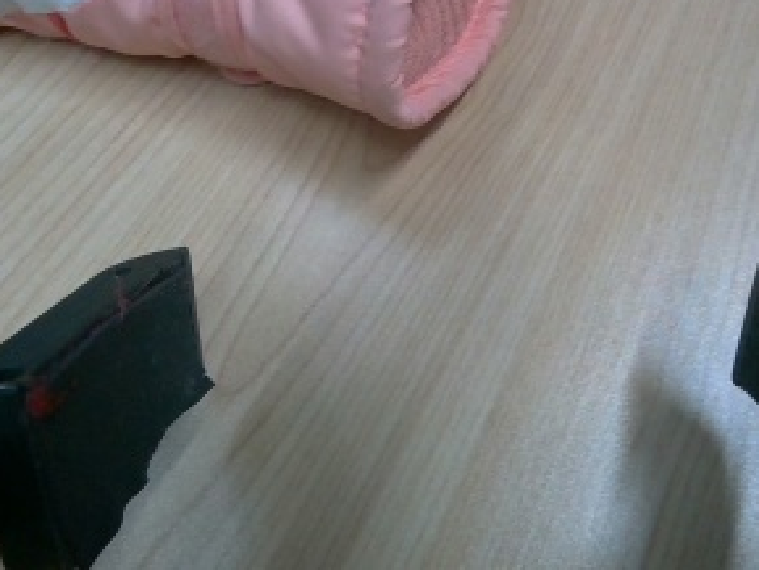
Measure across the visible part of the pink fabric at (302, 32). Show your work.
Actual size ≈ 12.8 cm
Endpoints: (32, 32), (497, 32)
Apparent size = 497 − 32 = 465 px
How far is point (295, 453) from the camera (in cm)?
10.3
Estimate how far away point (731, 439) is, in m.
0.102
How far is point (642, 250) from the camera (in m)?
0.121
